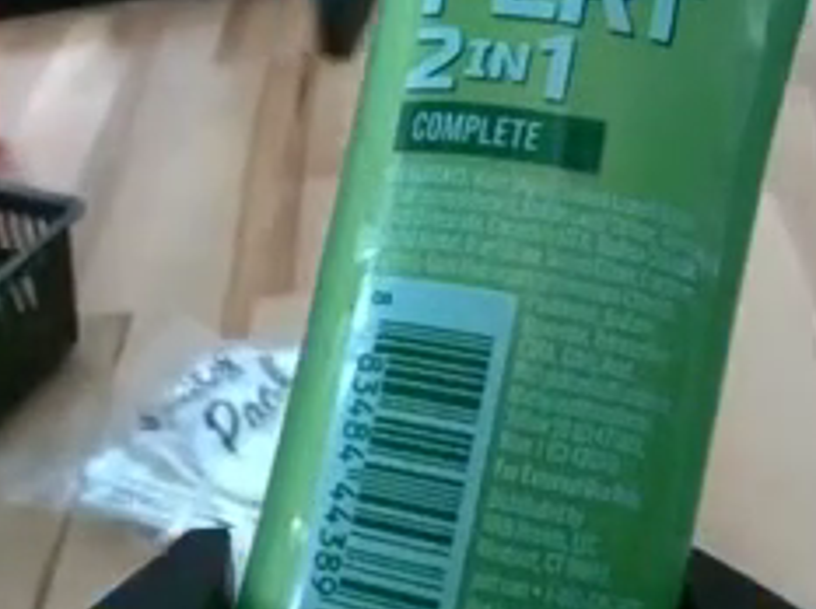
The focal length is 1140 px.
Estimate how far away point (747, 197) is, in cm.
8.9
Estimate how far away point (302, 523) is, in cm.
8.7
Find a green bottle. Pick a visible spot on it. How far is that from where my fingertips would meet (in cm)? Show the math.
Where the fingertips would meet: at (422, 582), depth ≈ 11.0 cm
Green bottle: at (537, 302), depth ≈ 8.4 cm
Forward = object depth − fingertip depth = 8.4 − 11.0 = -2.6 cm
Right of the fingertips ≈ 0.6 cm
Down from the fingertips ≈ -2.5 cm
Total distance = √(forward² + right² + down²) = √((-2.6)² + 0.6² + (-2.5)²) = 3.7 cm
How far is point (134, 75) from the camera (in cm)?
54.3
